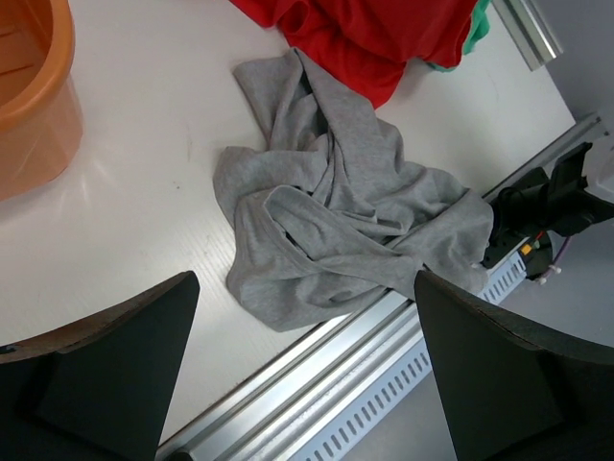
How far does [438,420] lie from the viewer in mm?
452

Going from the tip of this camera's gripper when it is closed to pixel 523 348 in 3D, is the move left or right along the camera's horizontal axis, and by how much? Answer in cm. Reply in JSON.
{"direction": "right", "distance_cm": 4.5}

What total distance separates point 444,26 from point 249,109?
0.231m

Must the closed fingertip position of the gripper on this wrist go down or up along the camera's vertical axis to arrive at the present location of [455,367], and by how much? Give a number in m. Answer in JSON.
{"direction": "down", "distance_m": 0.022}

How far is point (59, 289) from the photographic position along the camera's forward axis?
33.4 centimetres

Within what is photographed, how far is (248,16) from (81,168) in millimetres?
259

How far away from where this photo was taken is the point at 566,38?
2.086 ft

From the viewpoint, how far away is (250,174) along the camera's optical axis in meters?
0.384

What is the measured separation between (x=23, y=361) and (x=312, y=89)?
1.410 ft

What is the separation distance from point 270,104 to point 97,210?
0.211 meters

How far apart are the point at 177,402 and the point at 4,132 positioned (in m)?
0.266

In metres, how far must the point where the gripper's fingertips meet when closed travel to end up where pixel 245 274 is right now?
0.243

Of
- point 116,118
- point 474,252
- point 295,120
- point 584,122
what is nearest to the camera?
point 116,118

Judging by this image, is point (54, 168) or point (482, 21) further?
point (482, 21)

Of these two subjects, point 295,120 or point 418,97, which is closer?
point 295,120

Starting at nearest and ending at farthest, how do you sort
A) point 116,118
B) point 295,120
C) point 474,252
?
1. point 116,118
2. point 295,120
3. point 474,252

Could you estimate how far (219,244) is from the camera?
39.1cm

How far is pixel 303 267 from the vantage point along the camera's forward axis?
38.9cm

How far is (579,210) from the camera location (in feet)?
1.371

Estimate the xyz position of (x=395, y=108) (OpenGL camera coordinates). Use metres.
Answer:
(0.116, 0.172, -0.502)

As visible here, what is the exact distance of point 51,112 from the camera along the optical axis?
0.229m

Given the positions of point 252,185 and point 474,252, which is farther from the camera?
point 474,252

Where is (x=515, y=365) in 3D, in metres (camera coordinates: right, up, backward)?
(0.043, -0.027, -0.078)

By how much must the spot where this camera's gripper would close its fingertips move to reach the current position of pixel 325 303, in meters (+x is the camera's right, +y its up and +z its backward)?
(0.019, -0.054, -0.251)

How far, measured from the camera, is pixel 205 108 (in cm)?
40.7

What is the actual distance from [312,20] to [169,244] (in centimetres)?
31.3

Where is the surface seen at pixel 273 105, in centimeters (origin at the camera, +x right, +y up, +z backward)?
(-4.0, 14.8, -42.3)
